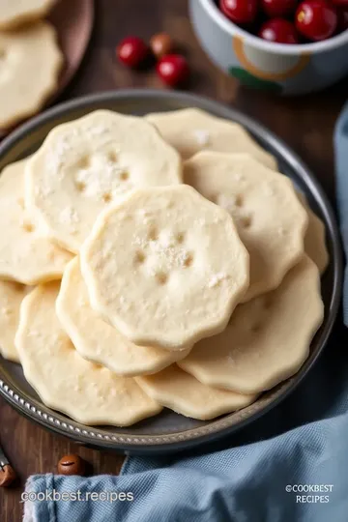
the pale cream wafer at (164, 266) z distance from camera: 47.0 centimetres
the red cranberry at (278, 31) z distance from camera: 53.2 centimetres
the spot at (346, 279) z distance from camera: 51.1 centimetres
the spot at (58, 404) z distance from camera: 47.5 centimetres
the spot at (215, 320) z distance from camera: 46.0 centimetres
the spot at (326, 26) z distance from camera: 52.7 centimetres
